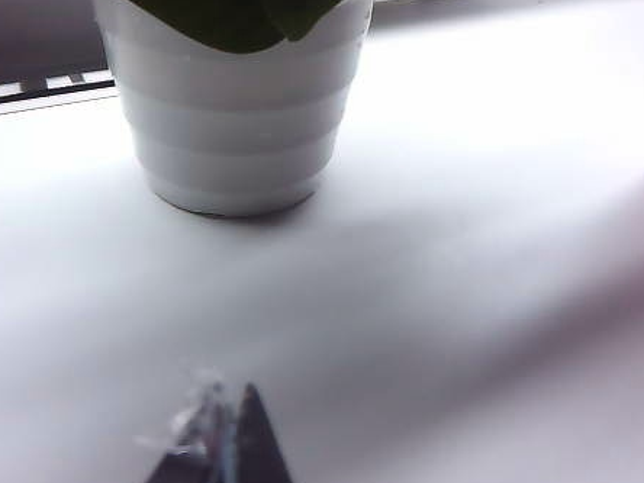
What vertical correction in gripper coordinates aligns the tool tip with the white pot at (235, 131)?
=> 78 mm down
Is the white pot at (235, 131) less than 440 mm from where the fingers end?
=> Yes
